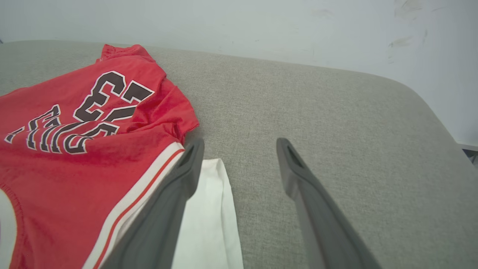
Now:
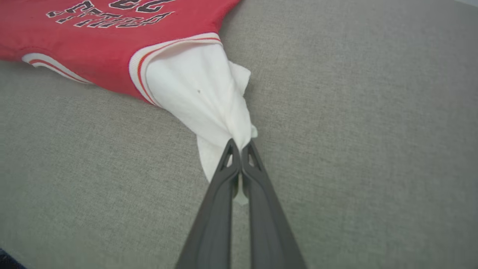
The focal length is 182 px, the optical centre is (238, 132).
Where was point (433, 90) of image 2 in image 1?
[371, 154]
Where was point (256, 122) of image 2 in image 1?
[236, 195]
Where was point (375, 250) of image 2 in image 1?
out of view
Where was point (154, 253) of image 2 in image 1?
out of view
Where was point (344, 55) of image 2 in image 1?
[301, 129]
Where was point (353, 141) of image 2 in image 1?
hidden
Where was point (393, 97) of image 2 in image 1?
[343, 163]
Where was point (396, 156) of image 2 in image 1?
[352, 216]
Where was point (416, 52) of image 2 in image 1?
[354, 123]
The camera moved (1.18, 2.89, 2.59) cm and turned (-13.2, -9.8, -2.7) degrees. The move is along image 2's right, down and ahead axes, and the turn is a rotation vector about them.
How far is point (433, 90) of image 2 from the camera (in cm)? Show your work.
Same point in image 1: (371, 154)
Lens distortion: too large to triangulate
Estimated depth ≈ 16.8 cm
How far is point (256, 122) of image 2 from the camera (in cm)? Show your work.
Same point in image 1: (236, 195)
Lens distortion: small
Corrected for the turn = (236, 195) rotated by (13.2, 9.8, 2.7) degrees = (265, 152)
Shift in y = 152 − 122 = 30 px
Pixels from centre = 152 − 132 = 20 px
Depth = (focal length × move down − pixels from centre × move ahead) ÷ shift = (182 × 2.89 − 20 × 2.59) ÷ 30 = (525.98 − 51.8) ÷ 30 = 474.18 ÷ 30 = 15.8 cm
